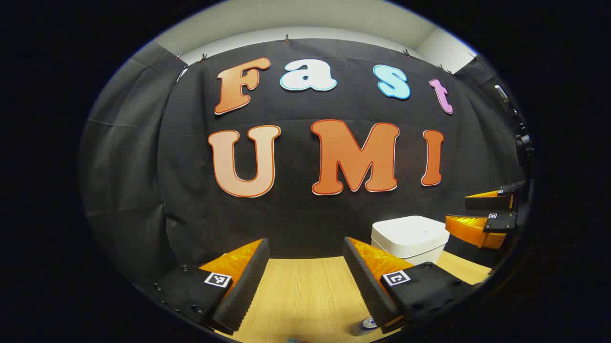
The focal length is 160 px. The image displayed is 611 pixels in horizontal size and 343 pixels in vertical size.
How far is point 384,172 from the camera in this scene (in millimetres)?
497

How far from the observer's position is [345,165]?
494 millimetres

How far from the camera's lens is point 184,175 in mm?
485

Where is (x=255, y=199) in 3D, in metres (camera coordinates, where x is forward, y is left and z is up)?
(0.511, 0.177, -0.100)

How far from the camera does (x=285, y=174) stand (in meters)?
0.503

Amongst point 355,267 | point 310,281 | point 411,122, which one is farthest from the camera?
point 411,122

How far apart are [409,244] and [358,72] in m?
0.676

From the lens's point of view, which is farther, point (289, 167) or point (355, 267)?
point (289, 167)

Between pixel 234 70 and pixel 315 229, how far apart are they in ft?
2.658

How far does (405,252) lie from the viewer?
226 mm

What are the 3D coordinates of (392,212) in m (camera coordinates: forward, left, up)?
(0.507, -0.334, -0.168)

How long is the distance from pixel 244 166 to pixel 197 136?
10.90 inches

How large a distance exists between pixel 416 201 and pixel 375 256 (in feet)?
1.938

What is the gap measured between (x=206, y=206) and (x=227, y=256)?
0.544 metres

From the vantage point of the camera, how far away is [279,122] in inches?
19.26

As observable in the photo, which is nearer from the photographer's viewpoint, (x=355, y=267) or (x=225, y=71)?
(x=355, y=267)

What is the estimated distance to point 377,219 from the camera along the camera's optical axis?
19.98 inches

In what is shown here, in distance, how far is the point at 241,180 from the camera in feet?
1.669

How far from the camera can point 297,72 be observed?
1.499 ft

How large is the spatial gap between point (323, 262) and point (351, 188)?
0.353m

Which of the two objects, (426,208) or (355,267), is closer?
(355,267)

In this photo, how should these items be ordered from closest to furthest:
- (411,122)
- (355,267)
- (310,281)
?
(355,267) < (310,281) < (411,122)

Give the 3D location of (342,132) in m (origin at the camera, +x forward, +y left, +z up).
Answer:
(0.487, -0.125, 0.162)
